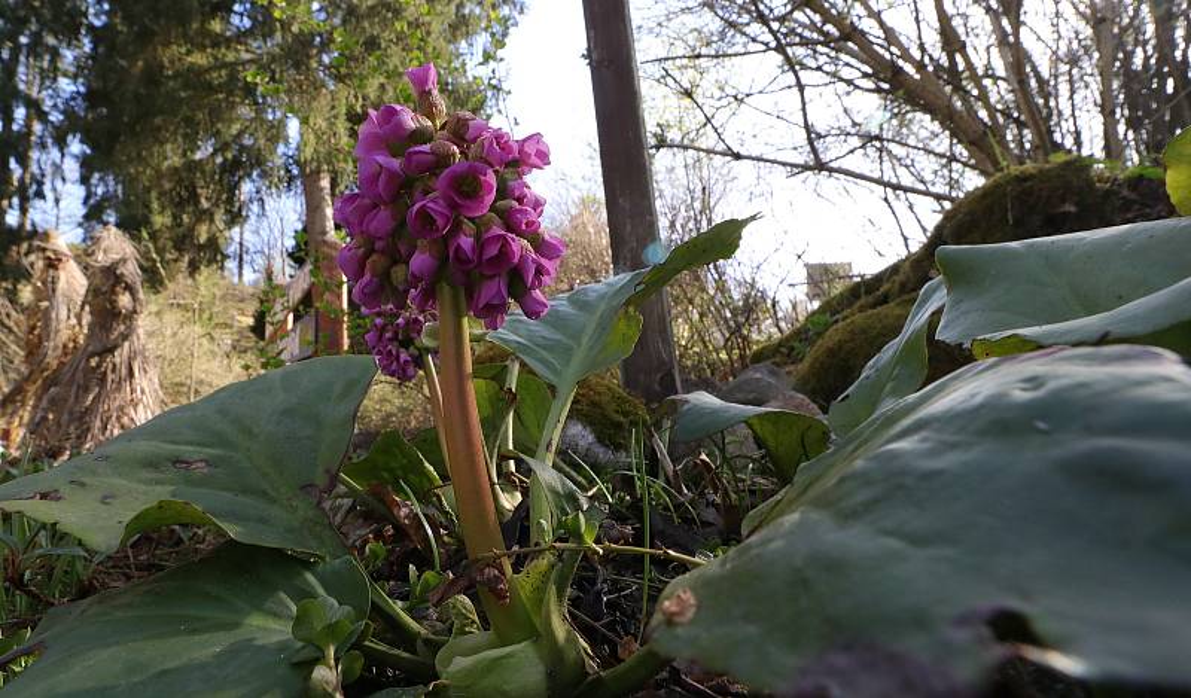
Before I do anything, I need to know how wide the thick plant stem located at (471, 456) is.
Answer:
1.7 centimetres.
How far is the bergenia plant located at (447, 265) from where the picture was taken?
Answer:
43.2 centimetres.
